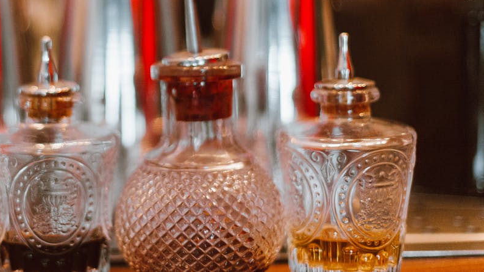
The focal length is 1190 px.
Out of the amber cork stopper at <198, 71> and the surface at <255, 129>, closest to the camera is the amber cork stopper at <198, 71>.
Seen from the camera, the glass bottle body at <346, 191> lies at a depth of 540 mm.
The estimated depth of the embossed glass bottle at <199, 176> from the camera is 551 mm.
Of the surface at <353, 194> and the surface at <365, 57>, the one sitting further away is the surface at <365, 57>.
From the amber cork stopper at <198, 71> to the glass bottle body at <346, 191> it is 86 mm.
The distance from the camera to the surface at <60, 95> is 562 mm.
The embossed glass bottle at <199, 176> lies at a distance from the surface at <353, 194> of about 70 mm.
